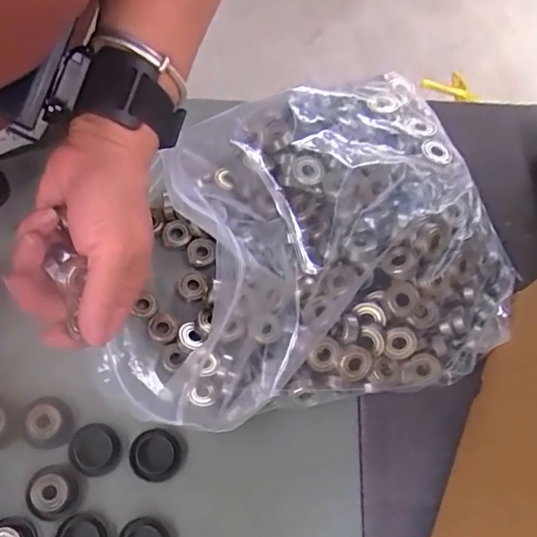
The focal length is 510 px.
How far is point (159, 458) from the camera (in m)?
0.32
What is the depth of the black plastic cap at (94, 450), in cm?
32.6
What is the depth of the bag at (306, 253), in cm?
33.9
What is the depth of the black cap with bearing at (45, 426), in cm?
32.6
